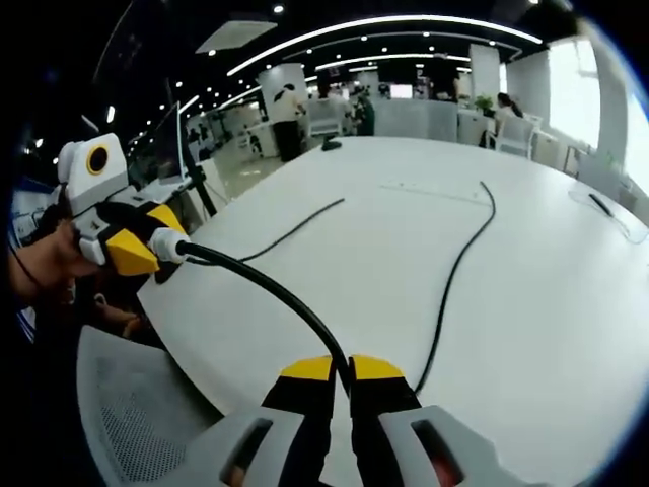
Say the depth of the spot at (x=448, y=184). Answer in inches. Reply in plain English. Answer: The spot at (x=448, y=184) sits about 20 in away.
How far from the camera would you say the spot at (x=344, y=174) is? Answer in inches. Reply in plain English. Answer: 26 in, roughly.
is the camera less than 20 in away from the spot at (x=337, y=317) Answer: yes
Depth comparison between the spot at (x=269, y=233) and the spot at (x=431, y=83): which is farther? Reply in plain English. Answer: I'd go with the spot at (x=431, y=83).
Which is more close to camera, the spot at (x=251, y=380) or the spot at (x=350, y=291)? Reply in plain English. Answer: The spot at (x=251, y=380) is the nearer one.
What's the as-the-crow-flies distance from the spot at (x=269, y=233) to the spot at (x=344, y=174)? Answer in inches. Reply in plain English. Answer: About 13 in.
